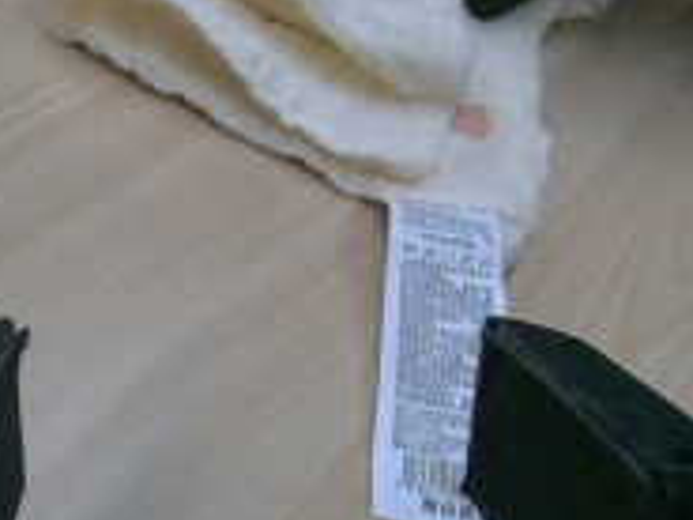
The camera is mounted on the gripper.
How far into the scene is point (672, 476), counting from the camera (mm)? 72 mm.
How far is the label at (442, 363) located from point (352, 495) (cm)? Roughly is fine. 4 cm.
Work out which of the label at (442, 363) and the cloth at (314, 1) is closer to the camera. The label.
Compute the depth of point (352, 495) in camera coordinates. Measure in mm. 170 mm.
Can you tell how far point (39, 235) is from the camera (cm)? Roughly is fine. 18 cm.
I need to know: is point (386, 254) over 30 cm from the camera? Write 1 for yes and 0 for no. 0
